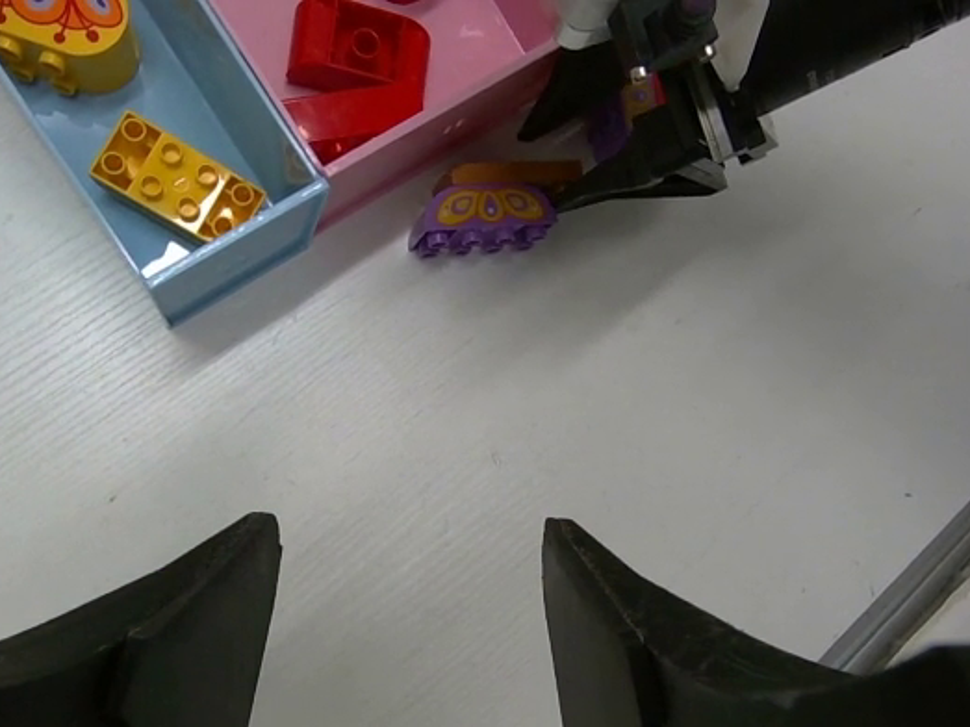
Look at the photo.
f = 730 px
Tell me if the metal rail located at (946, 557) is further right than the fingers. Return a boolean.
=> True
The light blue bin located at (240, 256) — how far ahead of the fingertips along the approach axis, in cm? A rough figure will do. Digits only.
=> 15
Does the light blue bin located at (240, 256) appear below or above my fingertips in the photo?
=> Above
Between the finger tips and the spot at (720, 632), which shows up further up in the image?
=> The finger tips
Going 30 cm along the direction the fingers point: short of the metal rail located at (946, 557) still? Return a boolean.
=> False
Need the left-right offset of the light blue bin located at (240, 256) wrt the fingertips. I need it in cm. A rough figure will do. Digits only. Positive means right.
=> -7
